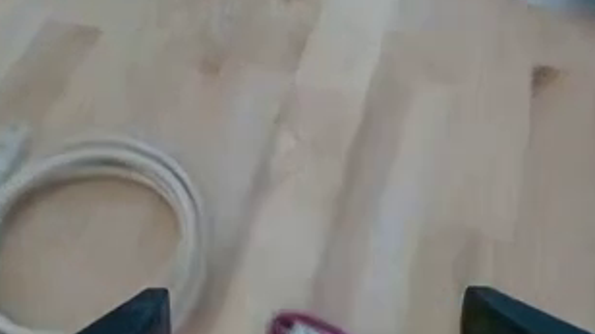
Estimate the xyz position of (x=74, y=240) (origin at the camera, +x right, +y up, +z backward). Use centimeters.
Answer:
(-12.1, -4.0, -33.1)

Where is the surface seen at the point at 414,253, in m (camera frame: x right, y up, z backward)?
(0.059, -0.045, -0.324)

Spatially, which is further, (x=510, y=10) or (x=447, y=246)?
(x=510, y=10)

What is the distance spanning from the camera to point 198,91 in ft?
1.299

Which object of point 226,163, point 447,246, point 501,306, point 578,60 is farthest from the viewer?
point 578,60

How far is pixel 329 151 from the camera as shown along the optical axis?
1.197 feet

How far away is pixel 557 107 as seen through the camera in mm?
383

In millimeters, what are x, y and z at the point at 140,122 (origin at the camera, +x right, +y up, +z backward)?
(-97, 27, -381)

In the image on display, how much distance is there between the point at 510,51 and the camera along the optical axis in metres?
0.413

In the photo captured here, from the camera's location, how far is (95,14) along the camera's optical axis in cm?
44.3

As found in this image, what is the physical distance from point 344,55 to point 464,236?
5.83 inches

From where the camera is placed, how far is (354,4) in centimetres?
44.4

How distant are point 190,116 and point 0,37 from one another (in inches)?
6.39

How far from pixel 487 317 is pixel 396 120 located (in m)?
0.287

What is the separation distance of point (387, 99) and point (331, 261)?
11.8 cm

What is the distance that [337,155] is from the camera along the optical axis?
36.3 centimetres

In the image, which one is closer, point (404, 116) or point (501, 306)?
point (501, 306)

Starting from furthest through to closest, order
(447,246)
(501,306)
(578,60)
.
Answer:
1. (578,60)
2. (447,246)
3. (501,306)

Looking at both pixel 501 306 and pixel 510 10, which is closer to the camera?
pixel 501 306

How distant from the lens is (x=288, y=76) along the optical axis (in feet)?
1.321

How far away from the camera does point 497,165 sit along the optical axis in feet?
1.173

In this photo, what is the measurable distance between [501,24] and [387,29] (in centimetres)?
7.5

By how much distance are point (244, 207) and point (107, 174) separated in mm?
83
